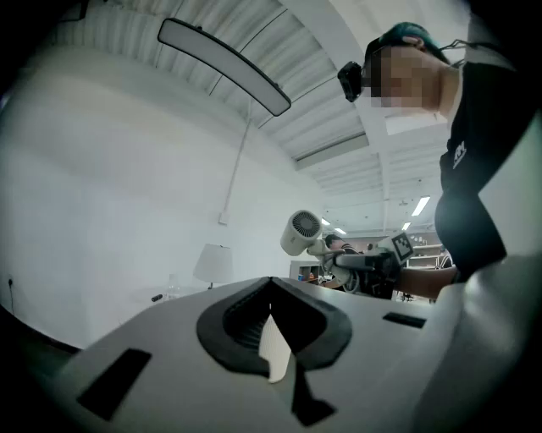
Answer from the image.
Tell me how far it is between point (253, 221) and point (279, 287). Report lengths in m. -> The distance is about 1.216 metres.
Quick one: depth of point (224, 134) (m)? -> Somewhere near 1.171 metres.
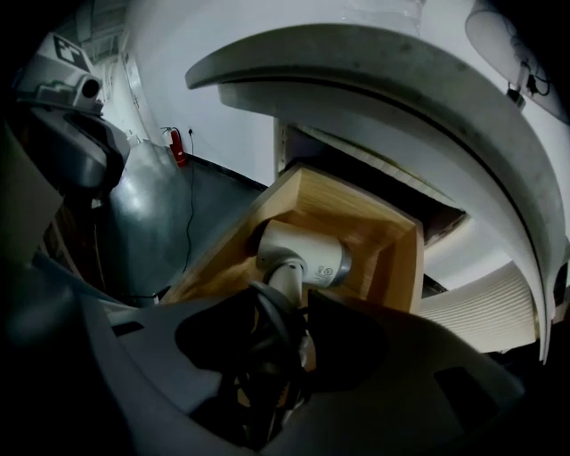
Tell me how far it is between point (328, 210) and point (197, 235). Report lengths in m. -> The distance is about 0.970 metres.
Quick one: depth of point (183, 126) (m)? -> Somewhere near 1.003 metres.
